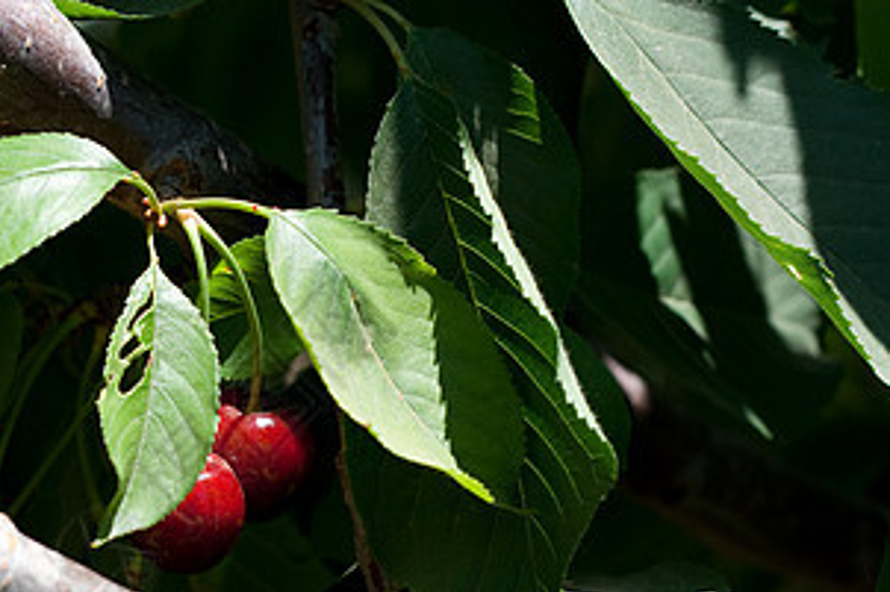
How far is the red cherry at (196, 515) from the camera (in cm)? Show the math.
Endpoints: (236, 475), (155, 564)
True size ≈ 2.4 cm
Size in pixels = √((236 − 155)² + (564 − 475)²) = 120 px
Focal length ≈ 4750 px
Depth = focal length × true size ÷ size in pixels = 4750 × 2.4 ÷ 120 = 95.0 cm
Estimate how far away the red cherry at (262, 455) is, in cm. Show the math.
Endpoints: (262, 411), (262, 519)
True size ≈ 2.2 cm
Size in pixels = 519 − 411 = 108 px
Depth = focal length × true size ÷ size in pixels = 4750 × 2.2 ÷ 108 = 96.8 cm
